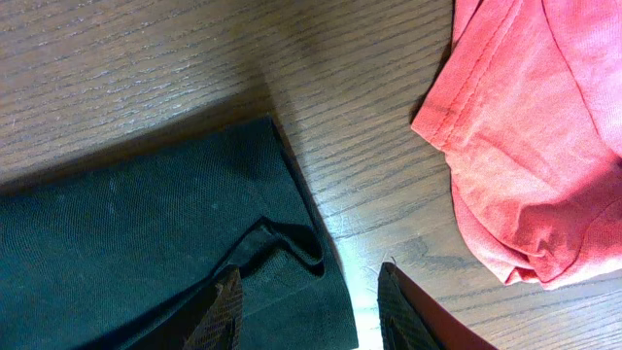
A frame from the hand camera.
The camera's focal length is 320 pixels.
Q1. If something struck the red garment located at [519, 117] on its left as seen in the photo, would the red garment located at [519, 117] move toward the middle or the edge of the frame?
A1. the edge

Q2. Suppose a robot must pull the red garment located at [519, 117], not push it, so it ends up further off-centre in the image. Which side of the red garment located at [519, 117] should the gripper hold, right or left?
A2. right

Q3. After a vertical flip of this frame, where would the dark cloth located at [123, 234] appear: right or left?
A3. left

